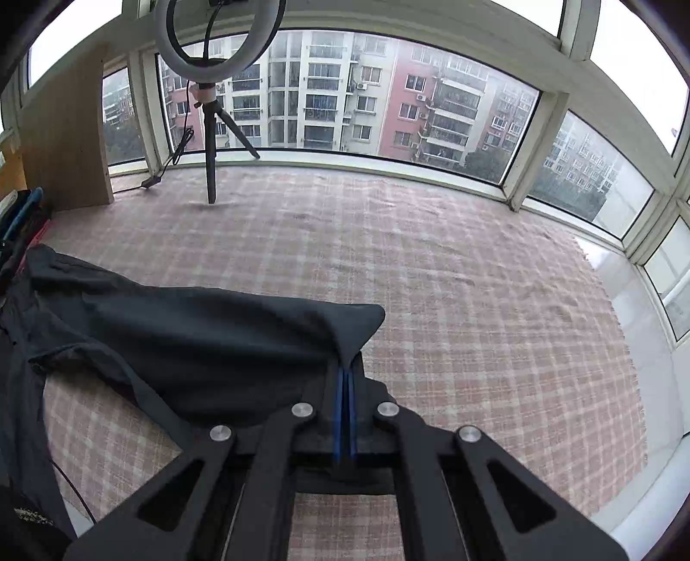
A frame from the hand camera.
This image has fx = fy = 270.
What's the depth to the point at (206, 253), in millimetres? 345 mm
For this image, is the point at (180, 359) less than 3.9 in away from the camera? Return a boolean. false
